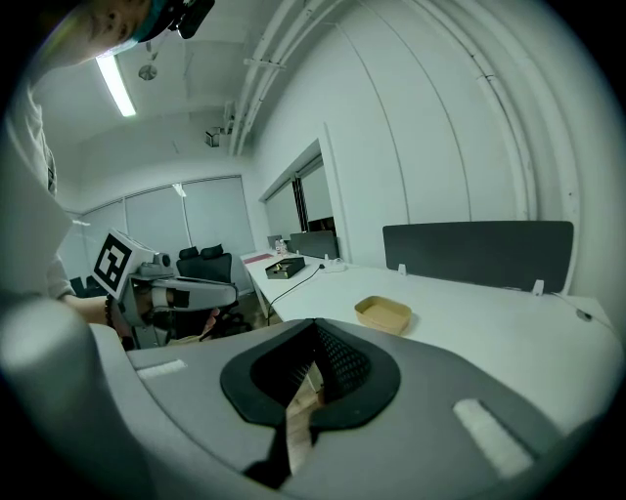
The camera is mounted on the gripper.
Measured from the camera, point <213, 124> is 2.23 m away.
The camera sees point <287, 273> at a depth of 0.97 m.
The distance from the camera to point <289, 145> is 1.49 m.
